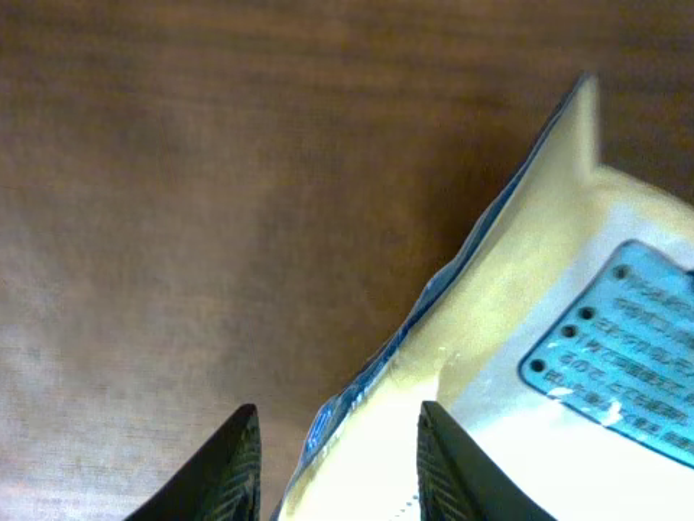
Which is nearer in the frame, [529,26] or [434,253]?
[529,26]

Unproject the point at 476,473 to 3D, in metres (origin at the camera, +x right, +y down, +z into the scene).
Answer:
(0.018, 0.030, 0.065)

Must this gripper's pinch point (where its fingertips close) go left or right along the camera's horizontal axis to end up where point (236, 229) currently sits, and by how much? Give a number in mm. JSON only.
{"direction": "left", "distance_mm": 28}

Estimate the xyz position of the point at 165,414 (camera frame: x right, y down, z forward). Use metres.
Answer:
(-0.059, 0.050, 0.152)

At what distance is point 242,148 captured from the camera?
0.384 ft

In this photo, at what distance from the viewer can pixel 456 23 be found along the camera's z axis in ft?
0.344

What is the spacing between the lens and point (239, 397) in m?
0.148

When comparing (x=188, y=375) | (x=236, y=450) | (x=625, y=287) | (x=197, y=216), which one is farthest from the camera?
(x=188, y=375)

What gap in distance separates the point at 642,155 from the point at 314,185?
0.081 meters

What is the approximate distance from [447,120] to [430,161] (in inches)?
0.41

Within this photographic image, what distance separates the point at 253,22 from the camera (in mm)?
106

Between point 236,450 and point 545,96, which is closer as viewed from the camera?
point 236,450

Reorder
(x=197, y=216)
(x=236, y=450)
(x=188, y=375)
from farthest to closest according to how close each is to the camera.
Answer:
(x=188, y=375)
(x=197, y=216)
(x=236, y=450)

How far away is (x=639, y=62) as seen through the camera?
0.107 meters

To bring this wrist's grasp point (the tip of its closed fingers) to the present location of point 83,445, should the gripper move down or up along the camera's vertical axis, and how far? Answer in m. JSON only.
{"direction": "down", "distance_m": 0.029}

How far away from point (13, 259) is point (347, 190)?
97 mm

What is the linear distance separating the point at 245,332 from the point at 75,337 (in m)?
0.053

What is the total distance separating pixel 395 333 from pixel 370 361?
0.021 meters

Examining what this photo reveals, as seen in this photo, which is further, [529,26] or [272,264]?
[272,264]

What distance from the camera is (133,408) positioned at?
152 mm

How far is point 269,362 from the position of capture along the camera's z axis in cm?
14.2

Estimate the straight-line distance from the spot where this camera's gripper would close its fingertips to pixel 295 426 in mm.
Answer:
62

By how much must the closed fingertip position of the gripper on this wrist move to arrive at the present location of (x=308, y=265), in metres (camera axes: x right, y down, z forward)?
(-0.009, -0.033, 0.034)

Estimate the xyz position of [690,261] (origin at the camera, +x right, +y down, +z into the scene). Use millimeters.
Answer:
(76, 0, 103)

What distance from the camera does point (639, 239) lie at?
103 mm

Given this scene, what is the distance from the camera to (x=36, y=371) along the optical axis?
14.7 cm

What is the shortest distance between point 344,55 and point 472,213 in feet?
0.164
